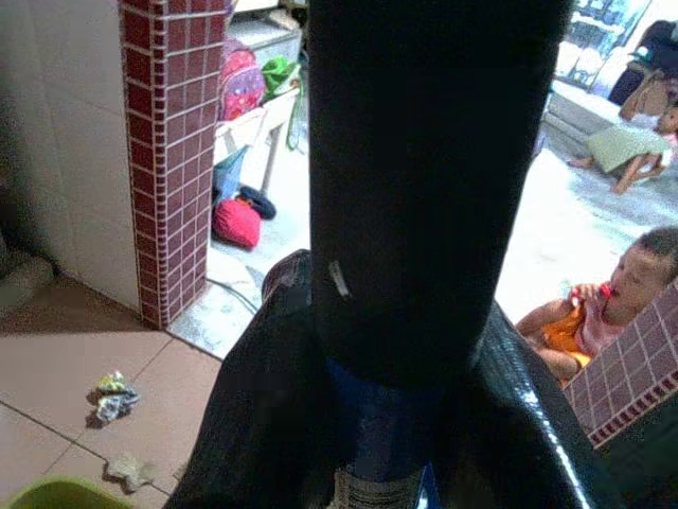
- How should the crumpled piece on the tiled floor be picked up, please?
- Pinch it gently from above
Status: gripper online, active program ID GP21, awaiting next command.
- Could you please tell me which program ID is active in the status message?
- The active program ID is GP21.
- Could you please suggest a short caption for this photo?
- View through a tiled doorway
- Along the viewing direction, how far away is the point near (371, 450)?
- 6.7 centimetres
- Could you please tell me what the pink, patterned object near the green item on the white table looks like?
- A backpack
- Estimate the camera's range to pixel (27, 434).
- 75.9 centimetres
